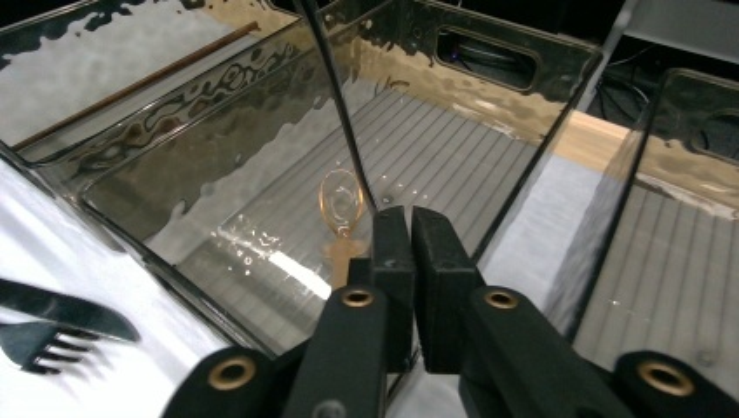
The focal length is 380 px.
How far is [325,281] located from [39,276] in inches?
6.64

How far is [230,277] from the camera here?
21.9 cm

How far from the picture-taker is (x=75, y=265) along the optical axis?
0.737 ft

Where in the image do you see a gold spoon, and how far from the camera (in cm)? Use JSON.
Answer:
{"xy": [342, 204], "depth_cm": 25.1}

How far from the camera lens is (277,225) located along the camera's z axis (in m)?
0.242

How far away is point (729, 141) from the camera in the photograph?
0.233 metres

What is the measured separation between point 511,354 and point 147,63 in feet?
1.273

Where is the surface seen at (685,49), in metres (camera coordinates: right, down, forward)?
(1.020, -0.514, 1.213)

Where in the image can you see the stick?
(337, 96)

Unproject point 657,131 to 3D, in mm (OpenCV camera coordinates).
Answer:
(191, -51, 248)

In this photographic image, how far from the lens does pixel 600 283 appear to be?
0.214m

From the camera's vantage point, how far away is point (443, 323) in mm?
75

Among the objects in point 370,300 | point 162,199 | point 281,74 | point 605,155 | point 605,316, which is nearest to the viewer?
point 370,300

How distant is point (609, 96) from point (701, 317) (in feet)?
4.961

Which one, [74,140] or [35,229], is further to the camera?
[74,140]

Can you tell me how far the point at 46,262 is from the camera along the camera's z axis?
0.743ft

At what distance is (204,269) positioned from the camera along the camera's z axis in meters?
0.223

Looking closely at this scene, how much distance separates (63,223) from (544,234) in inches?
12.16

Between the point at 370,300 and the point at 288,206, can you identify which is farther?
the point at 288,206
